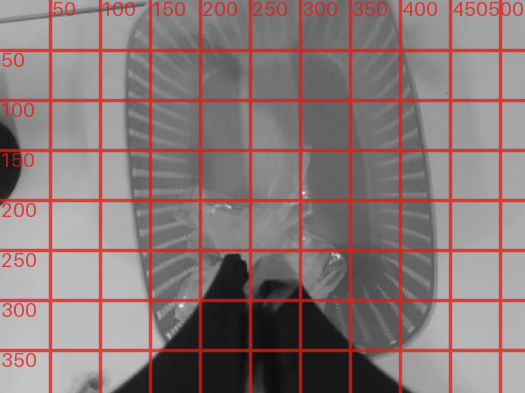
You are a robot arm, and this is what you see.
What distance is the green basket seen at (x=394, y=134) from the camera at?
26.5 centimetres

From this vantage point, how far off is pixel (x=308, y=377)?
6.8 centimetres

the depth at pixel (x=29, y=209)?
34.8 centimetres

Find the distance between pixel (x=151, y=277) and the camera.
25.1 centimetres

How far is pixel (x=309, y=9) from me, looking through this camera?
27.7 centimetres

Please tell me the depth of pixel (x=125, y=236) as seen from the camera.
34.0 centimetres

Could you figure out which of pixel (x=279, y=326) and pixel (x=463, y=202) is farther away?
pixel (x=463, y=202)

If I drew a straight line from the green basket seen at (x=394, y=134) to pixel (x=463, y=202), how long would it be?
8.6 centimetres

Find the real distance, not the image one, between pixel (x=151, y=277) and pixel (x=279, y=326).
18.0 centimetres

